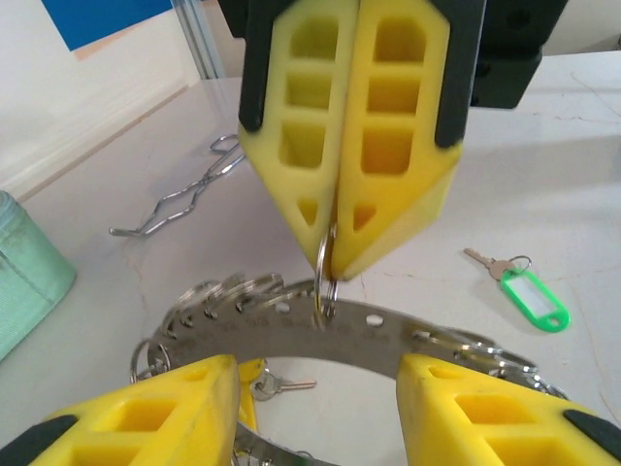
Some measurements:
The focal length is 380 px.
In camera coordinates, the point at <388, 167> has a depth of 3.5 inches.
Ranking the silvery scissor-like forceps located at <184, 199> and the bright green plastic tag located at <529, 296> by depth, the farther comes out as the silvery scissor-like forceps.
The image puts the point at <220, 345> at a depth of 4.4 inches.
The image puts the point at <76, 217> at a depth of 17.3 inches.
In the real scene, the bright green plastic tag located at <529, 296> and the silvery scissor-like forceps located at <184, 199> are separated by 13.3 inches, point to point.
